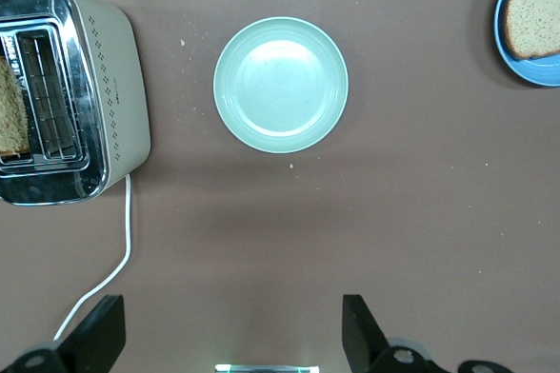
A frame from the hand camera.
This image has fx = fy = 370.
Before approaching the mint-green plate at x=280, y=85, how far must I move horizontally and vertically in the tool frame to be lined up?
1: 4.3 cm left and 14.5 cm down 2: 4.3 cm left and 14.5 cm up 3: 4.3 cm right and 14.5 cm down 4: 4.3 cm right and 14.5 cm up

4: 4.3 cm right and 14.5 cm up

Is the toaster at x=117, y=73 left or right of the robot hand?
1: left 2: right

1: left

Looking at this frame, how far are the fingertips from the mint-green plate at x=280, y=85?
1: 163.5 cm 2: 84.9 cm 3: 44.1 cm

3: 44.1 cm

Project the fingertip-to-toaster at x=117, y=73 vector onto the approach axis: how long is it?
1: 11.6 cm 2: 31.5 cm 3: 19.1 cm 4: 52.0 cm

2: 31.5 cm

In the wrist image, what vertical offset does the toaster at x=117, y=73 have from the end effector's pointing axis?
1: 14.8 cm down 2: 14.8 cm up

2: 14.8 cm up

